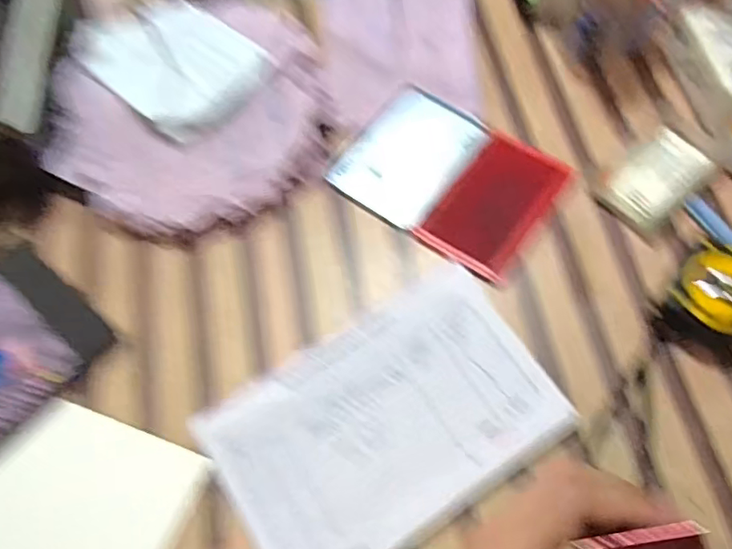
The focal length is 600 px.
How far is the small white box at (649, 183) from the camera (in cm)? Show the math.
Edges: (618, 219), (694, 144)
Real span ≈ 8.5 cm
Span in pixels = √((694 - 618)² + (219 - 144)²) = 107 px
Depth = focal length · real span / span in pixels = 600 · 8.5 / 107 = 47.7 cm
